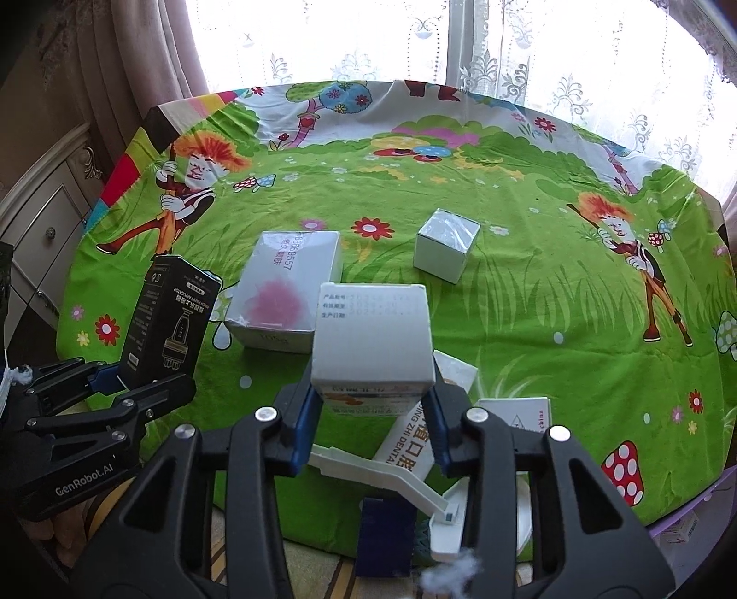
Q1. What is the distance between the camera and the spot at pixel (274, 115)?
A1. 17.1 inches

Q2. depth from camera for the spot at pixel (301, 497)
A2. 5.0 inches

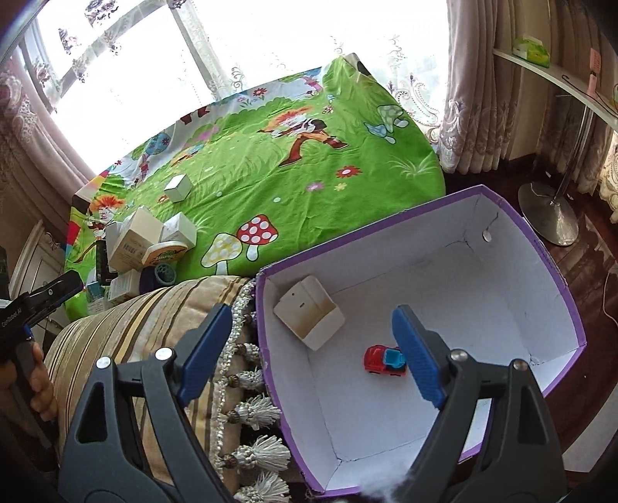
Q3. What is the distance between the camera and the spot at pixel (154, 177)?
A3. 22.1 inches

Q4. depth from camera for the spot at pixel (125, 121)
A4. 23.8 inches

